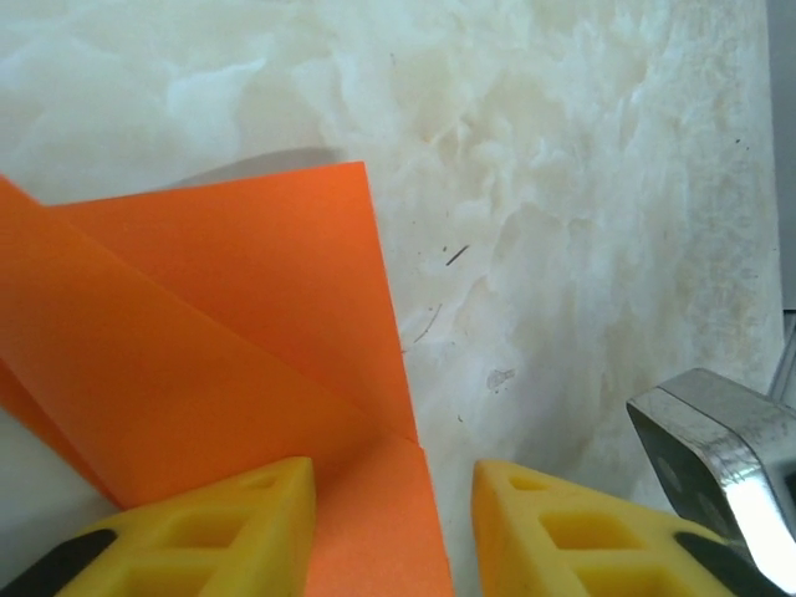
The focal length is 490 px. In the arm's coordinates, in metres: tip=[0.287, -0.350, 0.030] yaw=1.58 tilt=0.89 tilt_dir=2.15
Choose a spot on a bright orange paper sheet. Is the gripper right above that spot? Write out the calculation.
Bright orange paper sheet: pixel (197, 336)
Spot straight below the gripper: (377, 475)
Gap right in the image ≈ -0.034 m
Gap up in the image ≈ 0.029 m
Image right, in the arm's axes = (cos(yaw), sin(yaw)) = (cos(1.58), sin(1.58)) = (-0.009, 1.000)
Image up, in the arm's axes = (-sin(yaw), cos(yaw)) = (-1.000, -0.009)
Move = gap right * image right + gap up * image up = -0.034 * (-0.009, 1.000) + 0.029 * (-1.000, -0.009) = (-0.029, -0.034) m
Target = tip + move = (0.287, -0.350) + (-0.029, -0.034) = (0.258, -0.384) m
Distance to move = sqrt((-0.029)^2 + (-0.034)^2) = 0.045 m
Lined up (within 0.02 m)? 0.045 >= 0.02, so no
